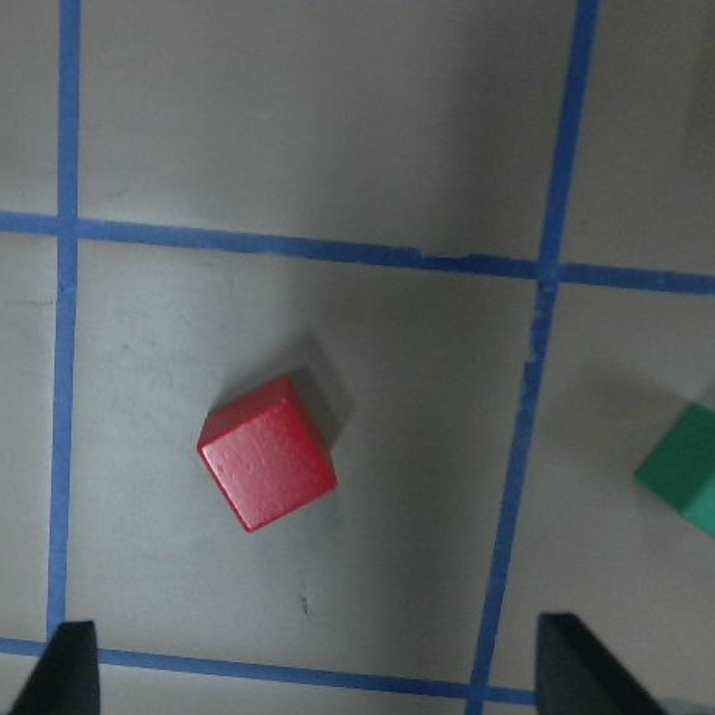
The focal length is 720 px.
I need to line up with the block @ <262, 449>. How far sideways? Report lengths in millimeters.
10 mm left
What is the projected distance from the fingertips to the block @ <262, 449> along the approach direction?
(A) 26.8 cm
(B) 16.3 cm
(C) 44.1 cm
(B)
